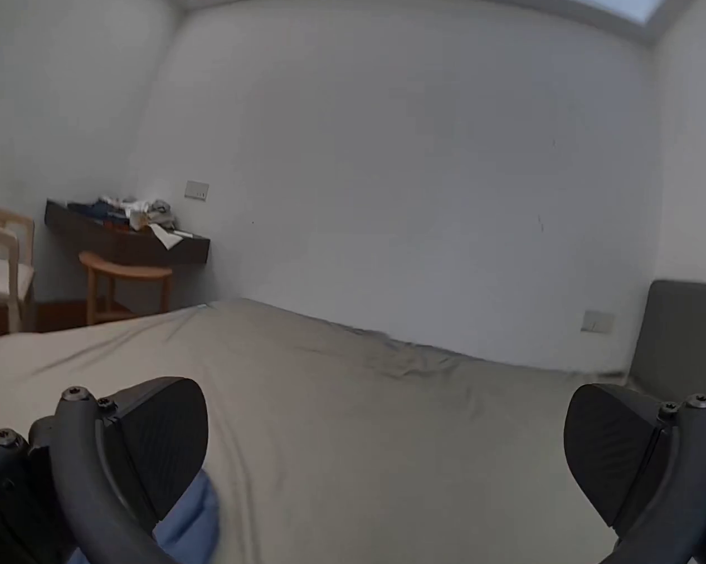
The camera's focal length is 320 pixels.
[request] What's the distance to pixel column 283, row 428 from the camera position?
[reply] 65.0 cm
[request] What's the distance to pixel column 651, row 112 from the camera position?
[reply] 96.2 cm
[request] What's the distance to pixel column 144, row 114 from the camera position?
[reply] 176.2 cm
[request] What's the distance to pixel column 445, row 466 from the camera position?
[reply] 59.6 cm
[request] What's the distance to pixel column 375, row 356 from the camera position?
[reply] 119.9 cm
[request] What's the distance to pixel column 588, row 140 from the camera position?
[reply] 110.5 cm
